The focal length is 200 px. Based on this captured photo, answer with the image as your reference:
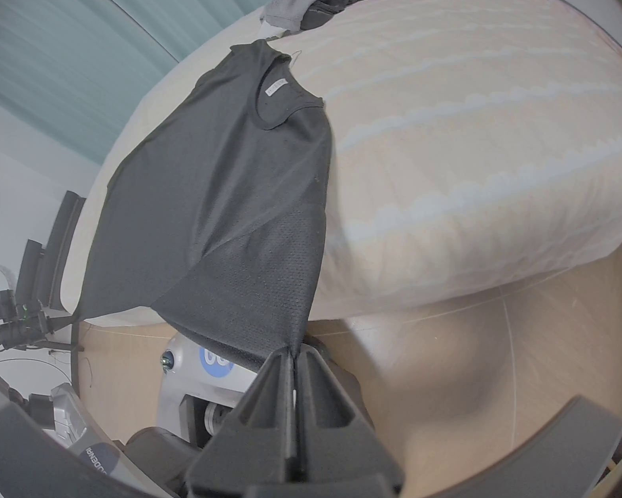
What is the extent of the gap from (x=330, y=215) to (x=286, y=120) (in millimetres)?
117

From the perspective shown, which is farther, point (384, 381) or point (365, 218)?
point (384, 381)

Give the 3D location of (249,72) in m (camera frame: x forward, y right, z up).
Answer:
(0.267, -0.096, 0.298)

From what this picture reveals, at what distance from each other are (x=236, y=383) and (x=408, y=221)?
345 mm

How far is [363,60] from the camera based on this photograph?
0.611 ft

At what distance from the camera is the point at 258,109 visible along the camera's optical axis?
22.0 cm

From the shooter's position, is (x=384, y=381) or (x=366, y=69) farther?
(x=384, y=381)

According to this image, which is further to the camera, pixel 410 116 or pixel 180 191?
pixel 180 191

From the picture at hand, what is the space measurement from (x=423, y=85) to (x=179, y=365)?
579 millimetres

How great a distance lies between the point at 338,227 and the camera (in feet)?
0.47

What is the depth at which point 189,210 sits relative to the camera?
0.22 meters

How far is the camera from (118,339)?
2.967 feet

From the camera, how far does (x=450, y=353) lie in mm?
403

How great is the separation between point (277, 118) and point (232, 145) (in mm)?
65

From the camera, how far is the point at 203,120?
281mm

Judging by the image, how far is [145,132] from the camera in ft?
1.49

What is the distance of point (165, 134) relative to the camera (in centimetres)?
34.3

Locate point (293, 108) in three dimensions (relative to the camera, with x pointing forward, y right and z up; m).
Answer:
(0.184, -0.015, 0.144)

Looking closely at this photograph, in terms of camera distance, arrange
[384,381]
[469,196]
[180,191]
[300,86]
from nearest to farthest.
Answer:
[469,196] < [300,86] < [180,191] < [384,381]

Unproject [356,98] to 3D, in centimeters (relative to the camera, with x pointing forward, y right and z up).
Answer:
(16.9, 4.7, 14.4)

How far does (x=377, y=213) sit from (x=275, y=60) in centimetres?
31.2

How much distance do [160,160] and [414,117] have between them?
0.41 m

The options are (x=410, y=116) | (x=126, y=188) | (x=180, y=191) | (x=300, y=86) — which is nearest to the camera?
(x=410, y=116)
